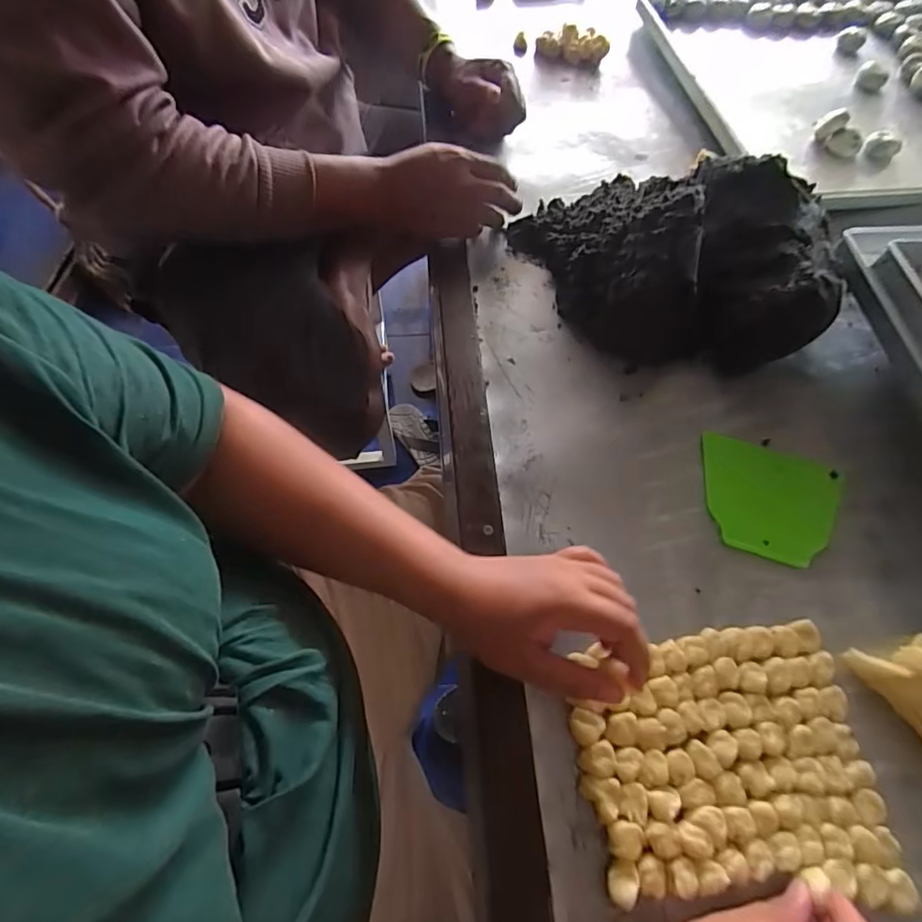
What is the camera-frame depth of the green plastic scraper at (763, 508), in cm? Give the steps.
Opposite edges: (703, 477), (836, 519)
Real size across the view ≈ 12.3 cm
Apparent size = √((836 - 703)² + (519 - 477)²) = 139 px
Focal length ≈ 530 px
Distance from the camera = focal length · real size / apparent size = 530 · 12.3 / 139 = 46.9 cm
